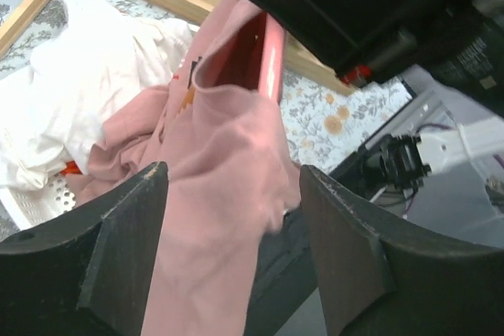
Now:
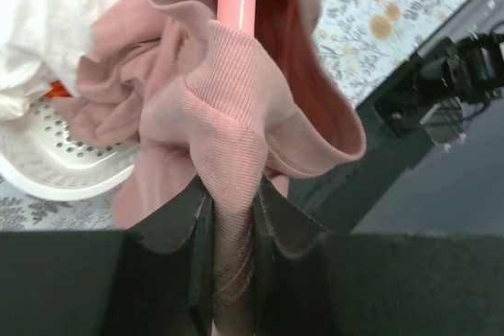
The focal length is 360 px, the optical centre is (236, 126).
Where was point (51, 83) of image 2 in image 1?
[66, 163]
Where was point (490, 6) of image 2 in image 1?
[425, 110]
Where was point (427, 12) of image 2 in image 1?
[372, 113]
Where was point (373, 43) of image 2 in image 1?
[327, 137]
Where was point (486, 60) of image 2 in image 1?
[408, 156]
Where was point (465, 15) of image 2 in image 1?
[403, 116]
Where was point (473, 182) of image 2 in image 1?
hidden
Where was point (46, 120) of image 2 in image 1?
[57, 191]
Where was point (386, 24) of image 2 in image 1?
[338, 122]
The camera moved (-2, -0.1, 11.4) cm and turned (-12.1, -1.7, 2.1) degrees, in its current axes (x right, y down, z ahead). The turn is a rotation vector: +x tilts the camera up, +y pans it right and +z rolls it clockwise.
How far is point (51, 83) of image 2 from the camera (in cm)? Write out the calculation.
In image 1: (66, 163)
Lens distortion: small
Corrected for the turn = (66, 163) rotated by (12.1, 1.7, -2.1) degrees = (79, 93)
Disparity in x = 79 - 51 = 28 px
Pixels from centre = 79 - 236 = -157 px
Depth = (focal length * move right - pixels from centre * move ahead) / disparity = (360 * (-2) - (-157) * 11.4) / 28 = (-720 - (-1789.8)) / 28 = 1069.8 / 28 = 38.2 cm
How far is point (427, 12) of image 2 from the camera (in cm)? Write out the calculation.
In image 1: (372, 113)
Lens distortion: small
Corrected for the turn = (372, 113) rotated by (12.1, 1.7, -2.1) degrees = (387, 29)
Disparity in x = 387 - 427 = -40 px
Pixels from centre = 387 - 236 = 151 px
Depth = (focal length * move right - pixels from centre * move ahead) / disparity = (360 * (-2) - 151 * 11.4) / (-40) = (-720 - 1721.4) / (-40) = -2441.4 / (-40) = 61.0 cm
